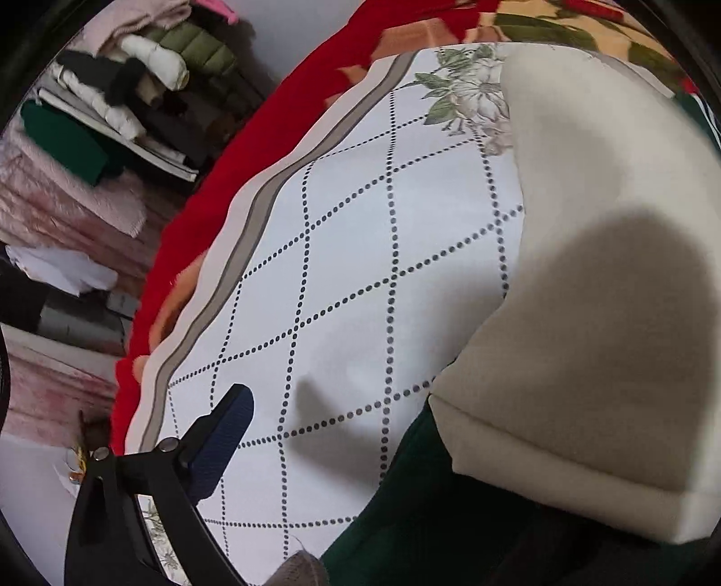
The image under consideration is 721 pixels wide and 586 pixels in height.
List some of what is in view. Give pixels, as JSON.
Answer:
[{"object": "sheet", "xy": [361, 271]}]

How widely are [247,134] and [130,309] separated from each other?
1.359 meters

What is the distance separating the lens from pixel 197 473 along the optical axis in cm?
6.1

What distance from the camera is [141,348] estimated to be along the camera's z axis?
25.5cm

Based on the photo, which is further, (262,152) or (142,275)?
(142,275)

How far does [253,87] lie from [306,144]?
1522 mm

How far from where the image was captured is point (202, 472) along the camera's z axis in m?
0.064

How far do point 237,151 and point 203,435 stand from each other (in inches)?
14.17

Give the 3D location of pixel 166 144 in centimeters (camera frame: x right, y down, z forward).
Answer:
(-77.9, -61.7, 73.8)

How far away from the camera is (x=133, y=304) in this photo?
3.583 feet

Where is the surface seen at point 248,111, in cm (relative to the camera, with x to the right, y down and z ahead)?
(-72.9, -118.7, 129.8)

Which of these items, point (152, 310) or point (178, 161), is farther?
point (178, 161)

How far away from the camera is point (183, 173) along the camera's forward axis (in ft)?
2.696

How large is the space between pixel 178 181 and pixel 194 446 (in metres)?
1.227

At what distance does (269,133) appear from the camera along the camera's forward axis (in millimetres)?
294

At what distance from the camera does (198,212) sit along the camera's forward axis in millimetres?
285

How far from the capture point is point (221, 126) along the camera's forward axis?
1204 millimetres

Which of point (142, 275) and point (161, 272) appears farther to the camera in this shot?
point (142, 275)
